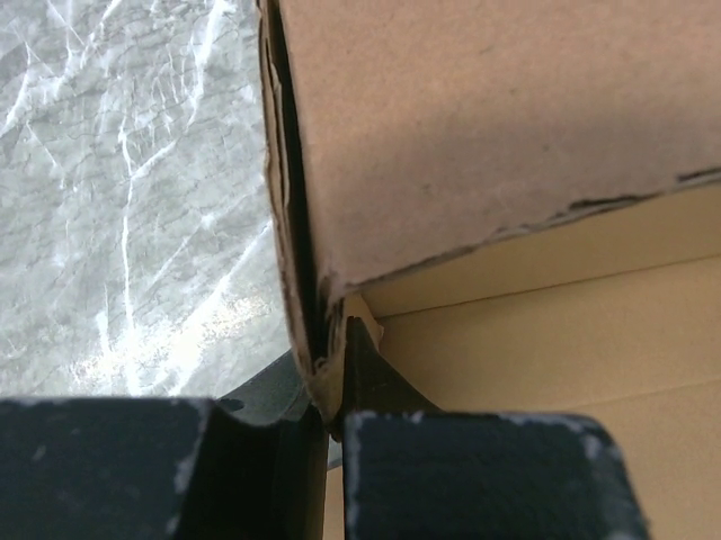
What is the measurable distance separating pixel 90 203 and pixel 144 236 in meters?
0.033

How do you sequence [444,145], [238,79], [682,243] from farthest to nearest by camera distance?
[238,79]
[682,243]
[444,145]

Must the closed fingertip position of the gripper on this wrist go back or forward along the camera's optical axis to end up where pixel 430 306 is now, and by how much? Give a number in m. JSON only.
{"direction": "forward", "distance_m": 0.076}

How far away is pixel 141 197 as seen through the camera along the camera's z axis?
0.751ft

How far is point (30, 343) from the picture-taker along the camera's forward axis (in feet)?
0.699

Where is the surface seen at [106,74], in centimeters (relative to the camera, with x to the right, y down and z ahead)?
(-13.6, -10.7, 23.5)

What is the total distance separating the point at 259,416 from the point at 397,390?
2.8 cm

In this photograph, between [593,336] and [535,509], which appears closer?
[535,509]

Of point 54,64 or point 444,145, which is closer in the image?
point 444,145

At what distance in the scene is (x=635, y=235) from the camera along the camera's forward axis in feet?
0.682

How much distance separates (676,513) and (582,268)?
12.2 cm

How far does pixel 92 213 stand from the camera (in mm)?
225

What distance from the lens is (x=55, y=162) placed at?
8.90 inches

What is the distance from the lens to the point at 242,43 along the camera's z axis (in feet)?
0.811

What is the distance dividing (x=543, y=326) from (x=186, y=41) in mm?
248

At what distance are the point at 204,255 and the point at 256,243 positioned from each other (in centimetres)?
2.7

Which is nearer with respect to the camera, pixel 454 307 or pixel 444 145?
pixel 444 145

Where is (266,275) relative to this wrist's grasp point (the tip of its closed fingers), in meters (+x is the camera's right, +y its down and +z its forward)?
(-0.043, -0.017, 0.082)

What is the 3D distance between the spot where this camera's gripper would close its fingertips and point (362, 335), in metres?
0.029

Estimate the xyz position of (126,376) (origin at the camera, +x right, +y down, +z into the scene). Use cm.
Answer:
(-11.5, 5.1, 21.6)

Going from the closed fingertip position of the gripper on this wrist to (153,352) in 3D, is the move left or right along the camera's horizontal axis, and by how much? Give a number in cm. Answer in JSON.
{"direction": "left", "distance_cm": 9.7}

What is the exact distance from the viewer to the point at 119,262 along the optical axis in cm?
22.3

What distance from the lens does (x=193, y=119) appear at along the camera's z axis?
238 mm

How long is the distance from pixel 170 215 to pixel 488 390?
185 mm

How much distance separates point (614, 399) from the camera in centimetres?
21.7

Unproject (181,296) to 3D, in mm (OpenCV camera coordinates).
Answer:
(-90, 12, 225)

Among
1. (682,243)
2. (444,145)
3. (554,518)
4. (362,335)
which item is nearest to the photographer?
(554,518)
